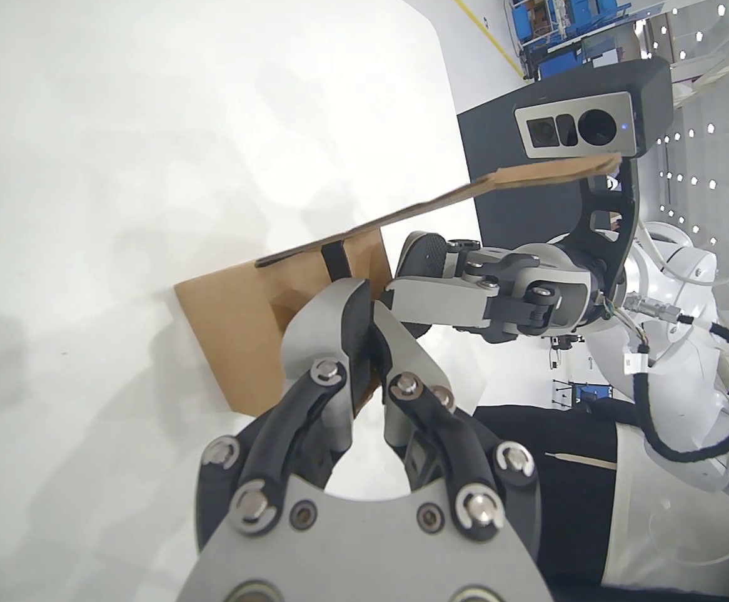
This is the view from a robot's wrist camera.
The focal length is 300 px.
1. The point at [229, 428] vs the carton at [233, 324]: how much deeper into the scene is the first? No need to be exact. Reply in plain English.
The point at [229, 428] is farther by 33 millimetres.
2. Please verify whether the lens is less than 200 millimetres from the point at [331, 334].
yep
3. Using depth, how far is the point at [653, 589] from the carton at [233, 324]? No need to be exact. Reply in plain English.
I'd say 786 millimetres.
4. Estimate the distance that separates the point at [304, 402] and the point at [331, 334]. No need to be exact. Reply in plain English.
roughly 26 millimetres
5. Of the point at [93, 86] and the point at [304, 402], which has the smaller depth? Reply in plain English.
The closer one is the point at [304, 402].
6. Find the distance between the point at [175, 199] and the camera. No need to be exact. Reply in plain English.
It's about 164 millimetres away.
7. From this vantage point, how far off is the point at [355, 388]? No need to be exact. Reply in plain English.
Looks like 112 millimetres.
